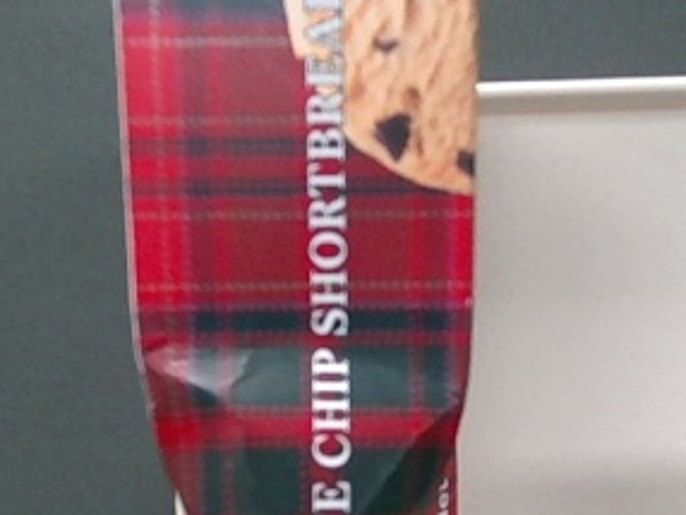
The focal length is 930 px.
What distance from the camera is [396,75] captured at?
0.10m

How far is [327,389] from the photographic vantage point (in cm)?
10.5

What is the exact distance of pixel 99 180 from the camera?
24.1 cm

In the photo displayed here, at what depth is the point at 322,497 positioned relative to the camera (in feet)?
0.34

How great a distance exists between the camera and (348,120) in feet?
0.35

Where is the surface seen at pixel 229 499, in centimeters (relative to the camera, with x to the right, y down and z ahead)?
(-1.3, 2.8, 10.5)

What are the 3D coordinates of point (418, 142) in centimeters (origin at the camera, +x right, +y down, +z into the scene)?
(0.9, -1.3, 10.6)

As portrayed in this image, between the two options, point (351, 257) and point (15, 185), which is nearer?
point (351, 257)

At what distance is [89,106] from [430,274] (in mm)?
158

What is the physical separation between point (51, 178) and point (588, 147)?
5.27 inches

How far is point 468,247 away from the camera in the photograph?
0.348 ft

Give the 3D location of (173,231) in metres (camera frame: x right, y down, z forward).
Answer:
(-0.019, -0.003, 0.107)

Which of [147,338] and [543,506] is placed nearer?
[147,338]

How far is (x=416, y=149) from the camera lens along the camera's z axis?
0.11 m

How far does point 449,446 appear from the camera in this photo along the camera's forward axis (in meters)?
0.11

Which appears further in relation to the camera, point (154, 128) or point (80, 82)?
point (80, 82)

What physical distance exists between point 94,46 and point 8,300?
6.8 cm

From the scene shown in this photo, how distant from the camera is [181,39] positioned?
0.11 metres

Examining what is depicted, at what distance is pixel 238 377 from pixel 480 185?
0.14 meters

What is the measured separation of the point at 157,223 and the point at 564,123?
0.14 meters

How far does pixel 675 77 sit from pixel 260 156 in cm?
15.2
